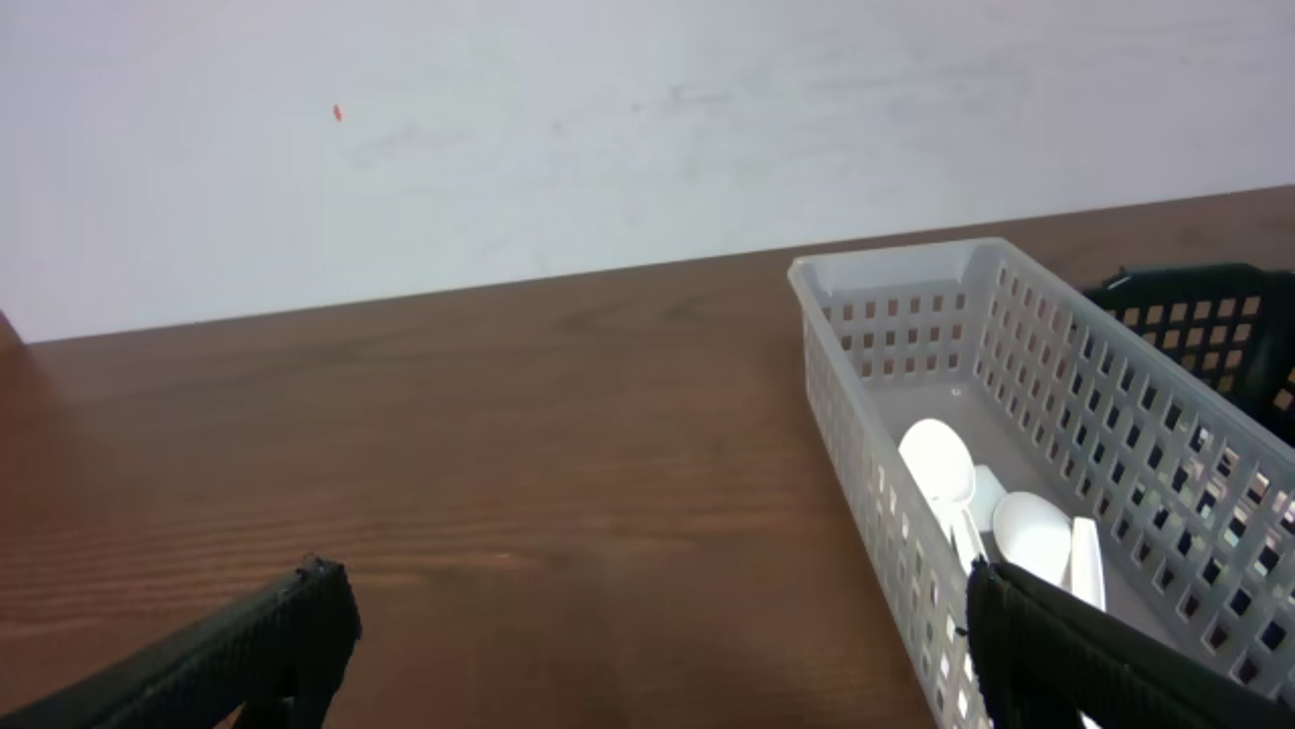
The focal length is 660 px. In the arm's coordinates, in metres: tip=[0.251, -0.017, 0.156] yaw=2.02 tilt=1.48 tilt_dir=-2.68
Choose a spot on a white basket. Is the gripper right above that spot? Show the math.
White basket: at (889, 347)
Going straight down, the gripper lands: below the image
Gap right in the image ≈ 0.133 m
Gap up in the image ≈ 0.285 m
Image right, in the arm's axes = (cos(yaw), sin(yaw)) = (cos(2.02), sin(2.02)) = (-0.434, 0.901)
Image up, in the arm's axes = (-sin(yaw), cos(yaw)) = (-0.901, -0.434)
Move = gap right × image right + gap up × image up = 0.133 × (-0.434, 0.901) + 0.285 × (-0.901, -0.434) = (-0.315, -0.004) m
Target = tip + move = (0.251, -0.017) + (-0.315, -0.004) = (-0.064, -0.021) m
Length of the move = √((-0.315)² + (-0.004)²) = 0.315 m
Lined up (within 0.02 m)? 0.315 ≥ 0.02, so no
